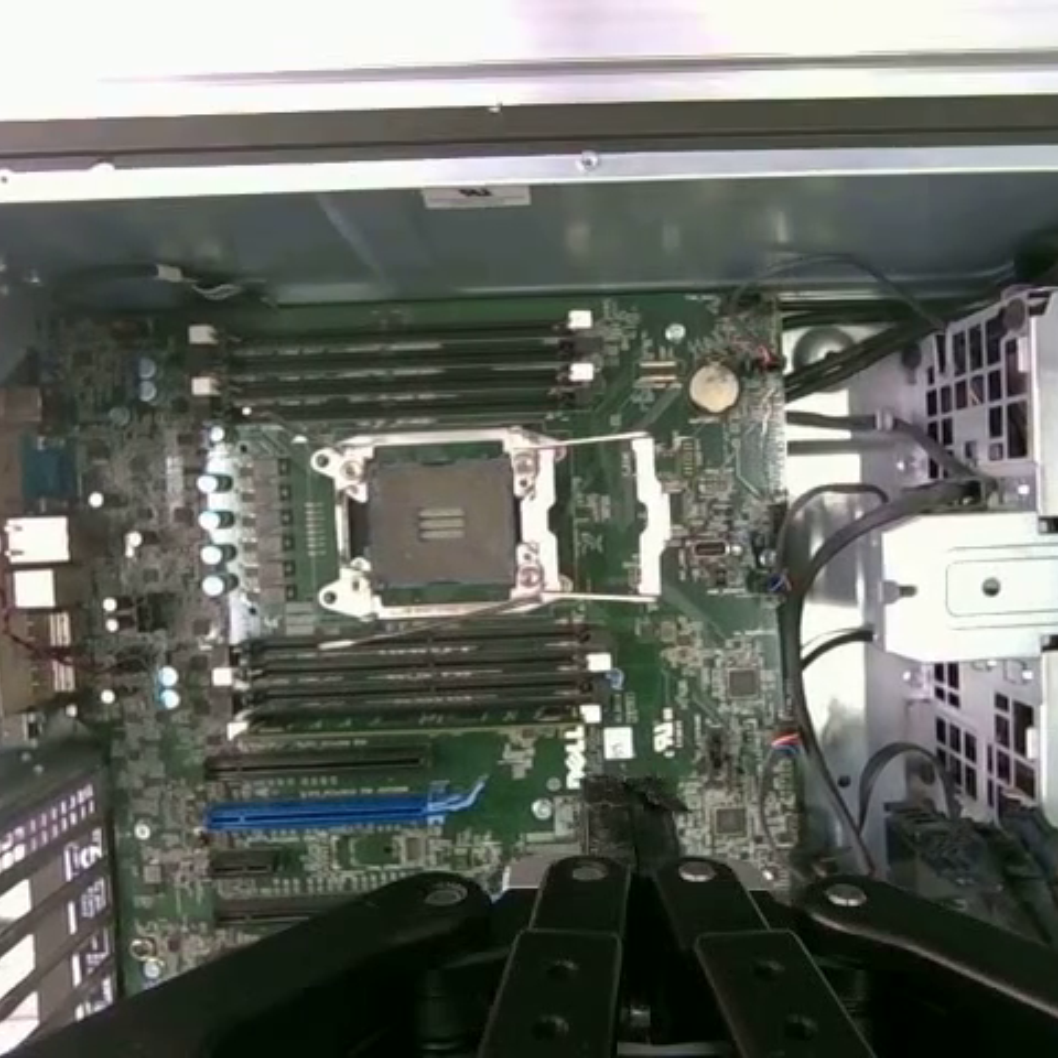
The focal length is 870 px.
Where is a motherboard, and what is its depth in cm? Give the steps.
Position in the image: (426, 607)
Endpoints: (76, 657), (768, 580)
Apparent size = √((768 − 76)² + (657 − 580)²) = 696 px
Actual size ≈ 28.3 cm
Distance = focal length × actual size ÷ apparent size = 870 × 28.3 ÷ 696 = 35.4 cm
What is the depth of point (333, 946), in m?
0.087
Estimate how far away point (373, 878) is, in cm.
36.0
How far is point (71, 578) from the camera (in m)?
0.335
